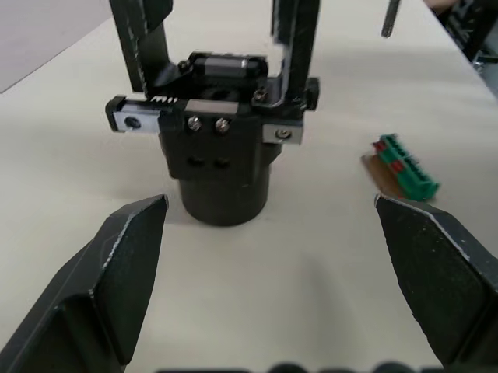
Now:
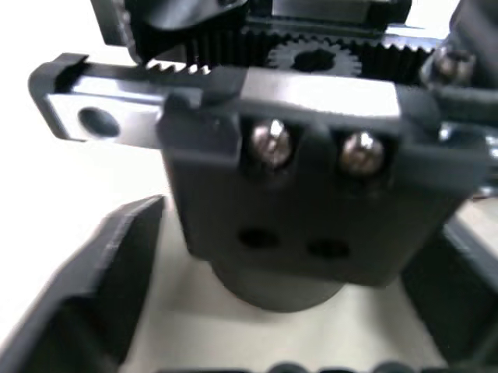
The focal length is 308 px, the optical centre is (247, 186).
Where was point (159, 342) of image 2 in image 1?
[170, 250]
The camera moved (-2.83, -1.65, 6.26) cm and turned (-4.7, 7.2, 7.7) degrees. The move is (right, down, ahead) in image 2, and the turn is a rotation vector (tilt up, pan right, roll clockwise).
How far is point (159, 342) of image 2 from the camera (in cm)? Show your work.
Same point in image 1: (170, 250)
Lens distortion: small
Without the rotation = (170, 250) rotated by (4.7, -7.2, -7.7) degrees = (137, 239)
Disparity in y = 239 - 342 = -103 px
Pixels from centre = 239 - 186 = 53 px
Depth = (focal length · move down - pixels from centre · move ahead) / disparity = (308 · (-1.65) - 53 · 6.26) / (-103) = (-508.2 - 331.78) / (-103) = -839.98 / (-103) = 8.2 cm
